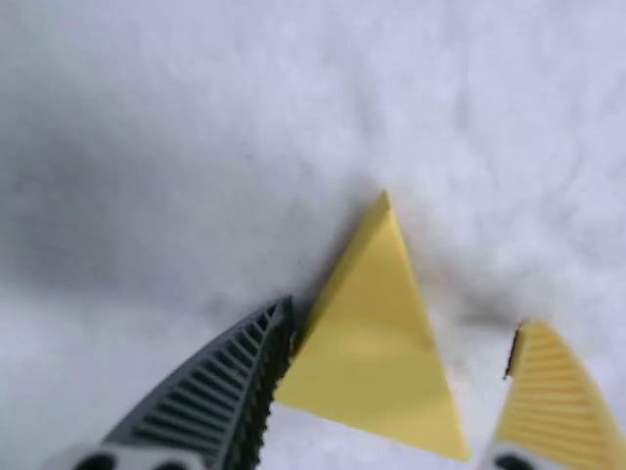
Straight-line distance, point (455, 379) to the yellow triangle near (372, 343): 3.7 centimeters.
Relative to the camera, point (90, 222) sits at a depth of 10.1 centimeters.
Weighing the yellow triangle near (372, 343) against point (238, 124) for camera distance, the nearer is point (238, 124).
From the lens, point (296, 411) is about 14.0 centimeters away.
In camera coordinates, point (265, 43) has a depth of 8.0 centimeters.
